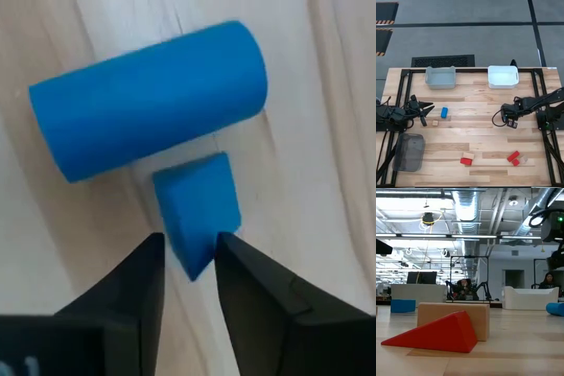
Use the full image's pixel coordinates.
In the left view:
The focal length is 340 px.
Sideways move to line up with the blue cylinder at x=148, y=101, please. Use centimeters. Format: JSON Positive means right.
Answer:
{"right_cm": -1.3}
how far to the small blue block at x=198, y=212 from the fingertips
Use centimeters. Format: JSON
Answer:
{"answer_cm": 1.2}
